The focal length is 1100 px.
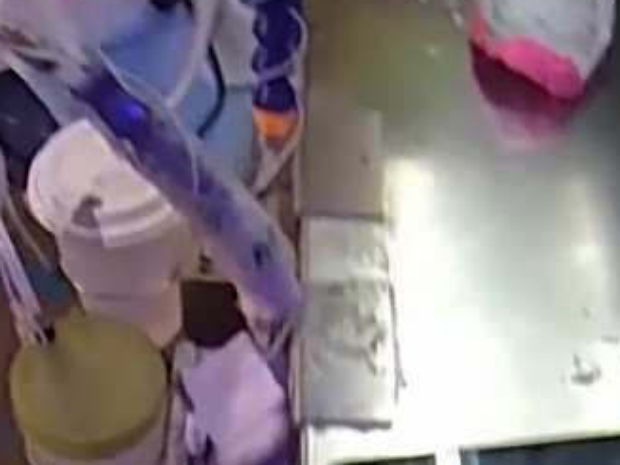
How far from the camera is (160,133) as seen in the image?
479mm

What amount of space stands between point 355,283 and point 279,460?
0.099 metres

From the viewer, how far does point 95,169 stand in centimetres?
61.7

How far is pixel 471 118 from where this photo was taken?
0.712 m

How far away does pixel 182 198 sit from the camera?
501 mm

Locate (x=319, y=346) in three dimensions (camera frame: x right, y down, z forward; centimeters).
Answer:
(0.5, 5.6, 54.2)

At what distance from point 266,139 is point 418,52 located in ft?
0.422

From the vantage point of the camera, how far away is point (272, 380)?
22.11 inches

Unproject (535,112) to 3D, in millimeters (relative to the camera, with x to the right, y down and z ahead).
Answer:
(144, -76, 694)

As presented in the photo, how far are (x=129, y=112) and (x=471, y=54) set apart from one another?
29.8 centimetres

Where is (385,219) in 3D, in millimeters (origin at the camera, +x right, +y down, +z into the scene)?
(42, -7, 607)

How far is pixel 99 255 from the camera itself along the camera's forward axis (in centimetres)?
67.1

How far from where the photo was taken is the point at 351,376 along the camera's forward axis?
0.531 m

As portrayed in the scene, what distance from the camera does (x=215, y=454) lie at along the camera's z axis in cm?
55.6

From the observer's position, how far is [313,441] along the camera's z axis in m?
0.505
